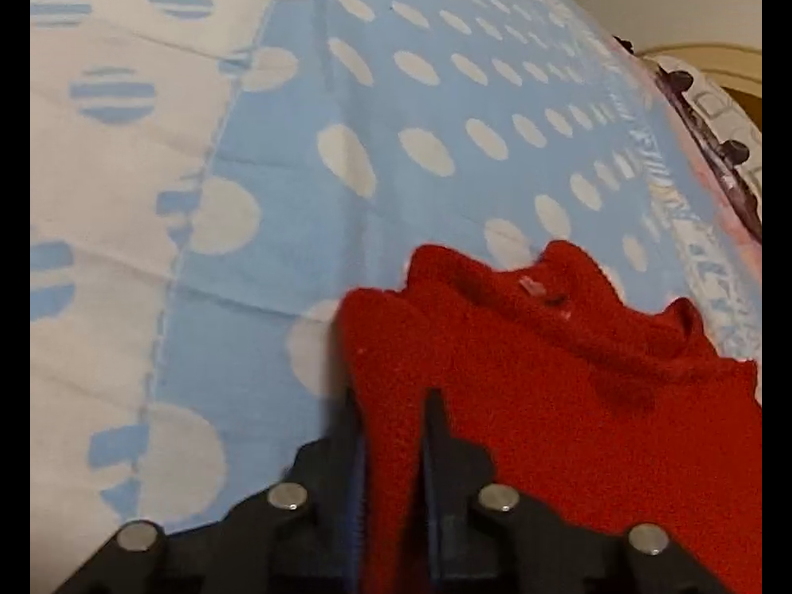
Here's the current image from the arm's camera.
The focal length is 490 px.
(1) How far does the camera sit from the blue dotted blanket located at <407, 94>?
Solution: 22.5 cm
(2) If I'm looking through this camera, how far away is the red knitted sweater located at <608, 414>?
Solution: 18.0 cm
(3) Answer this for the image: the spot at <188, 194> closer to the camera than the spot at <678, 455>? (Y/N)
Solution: Y
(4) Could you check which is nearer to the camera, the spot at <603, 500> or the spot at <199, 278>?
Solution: The spot at <199, 278>
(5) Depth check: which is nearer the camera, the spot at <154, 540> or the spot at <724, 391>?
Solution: The spot at <154, 540>
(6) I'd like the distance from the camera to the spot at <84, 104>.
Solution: 11.7 cm
